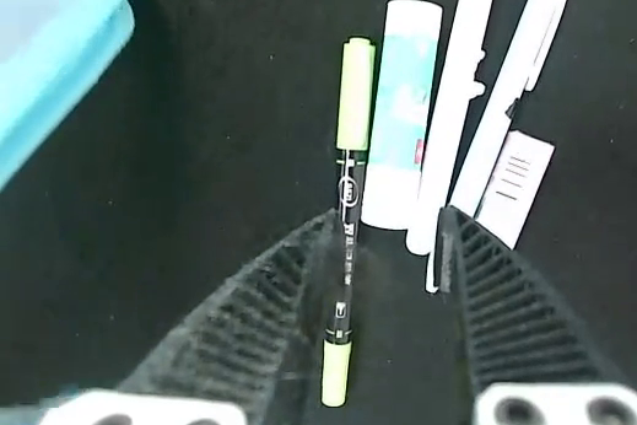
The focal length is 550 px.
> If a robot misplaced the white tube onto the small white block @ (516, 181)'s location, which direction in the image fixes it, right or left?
left
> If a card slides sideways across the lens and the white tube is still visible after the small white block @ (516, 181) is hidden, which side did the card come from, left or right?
right
